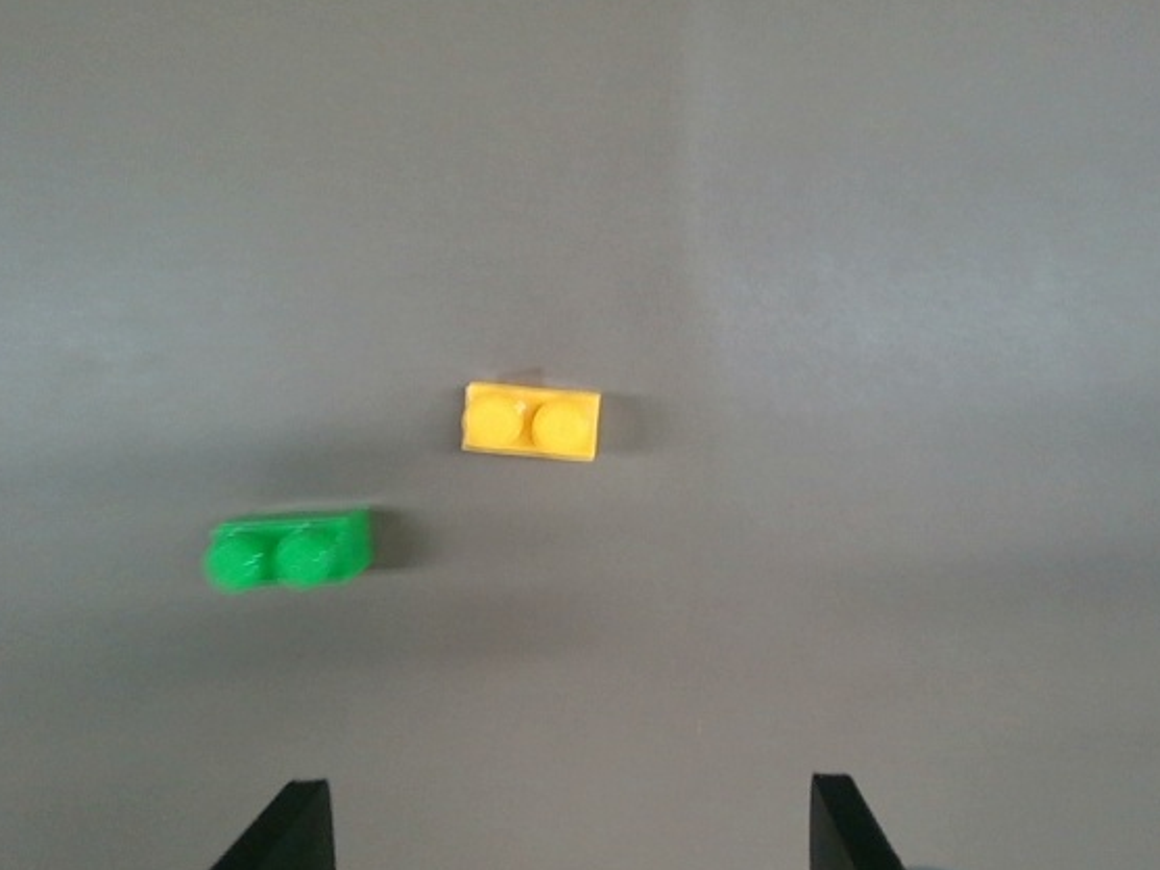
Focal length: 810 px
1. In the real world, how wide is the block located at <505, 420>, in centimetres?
Best guess: 3.1 centimeters.
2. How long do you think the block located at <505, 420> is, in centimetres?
6.1 centimeters, roughly.
